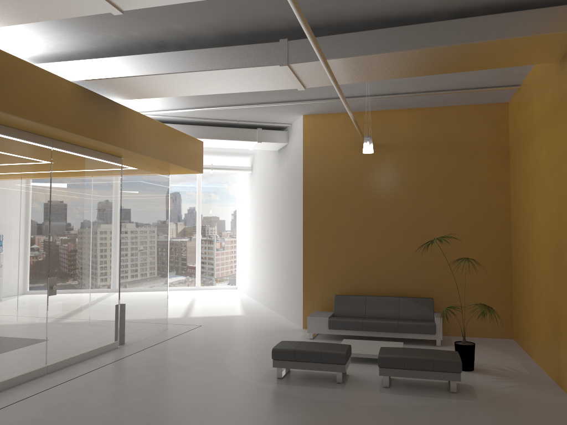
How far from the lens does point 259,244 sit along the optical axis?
14.4m

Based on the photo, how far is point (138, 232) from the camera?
29.7 ft

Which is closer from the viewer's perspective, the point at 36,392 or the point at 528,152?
the point at 36,392

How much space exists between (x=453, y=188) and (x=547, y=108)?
3.05 m

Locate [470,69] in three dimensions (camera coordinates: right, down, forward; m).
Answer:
(2.41, -1.84, 6.32)

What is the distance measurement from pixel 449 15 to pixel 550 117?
82.5 inches

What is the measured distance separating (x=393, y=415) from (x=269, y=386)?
1699mm

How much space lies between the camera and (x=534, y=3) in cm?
545

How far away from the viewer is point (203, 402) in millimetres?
5660

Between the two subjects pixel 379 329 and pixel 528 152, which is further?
pixel 379 329

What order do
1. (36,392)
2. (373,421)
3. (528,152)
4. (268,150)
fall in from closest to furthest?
1. (373,421)
2. (36,392)
3. (528,152)
4. (268,150)

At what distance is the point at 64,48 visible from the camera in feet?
22.3

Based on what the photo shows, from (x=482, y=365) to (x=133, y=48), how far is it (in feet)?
22.3

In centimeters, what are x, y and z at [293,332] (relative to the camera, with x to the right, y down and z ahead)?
(19, 240, 978)

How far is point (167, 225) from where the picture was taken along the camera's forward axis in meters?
10.1

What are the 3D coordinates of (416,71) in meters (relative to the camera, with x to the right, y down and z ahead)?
(1.72, -1.83, 6.36)

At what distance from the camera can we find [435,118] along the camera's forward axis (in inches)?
384

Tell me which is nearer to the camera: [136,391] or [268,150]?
[136,391]

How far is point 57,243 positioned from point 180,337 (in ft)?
10.6

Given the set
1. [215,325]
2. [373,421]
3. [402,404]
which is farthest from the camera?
[215,325]

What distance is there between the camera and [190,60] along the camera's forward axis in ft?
20.8

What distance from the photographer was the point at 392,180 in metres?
9.90

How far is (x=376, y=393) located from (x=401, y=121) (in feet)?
19.0
